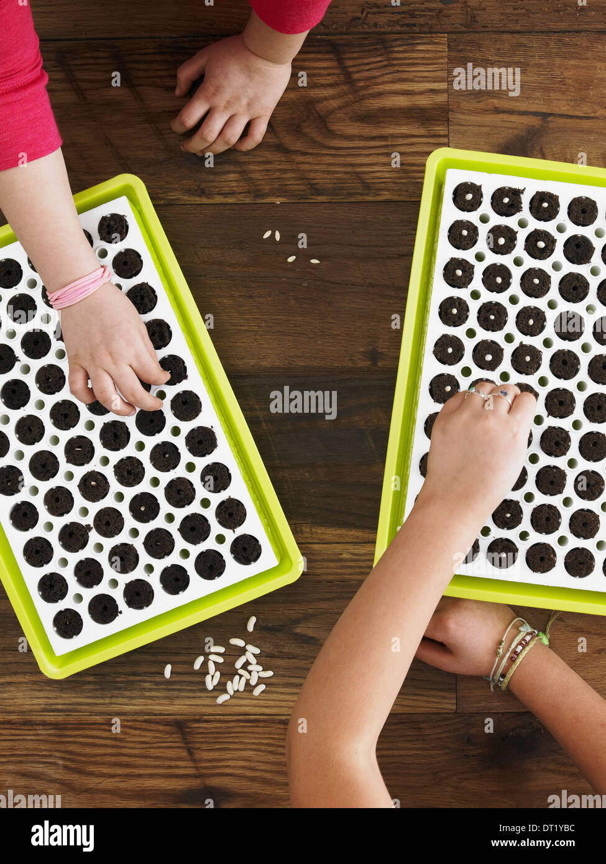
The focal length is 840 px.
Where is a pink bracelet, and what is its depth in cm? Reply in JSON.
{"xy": [79, 288], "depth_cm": 66.9}
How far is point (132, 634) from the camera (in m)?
0.710
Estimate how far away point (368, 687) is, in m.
0.558
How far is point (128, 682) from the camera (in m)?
0.740
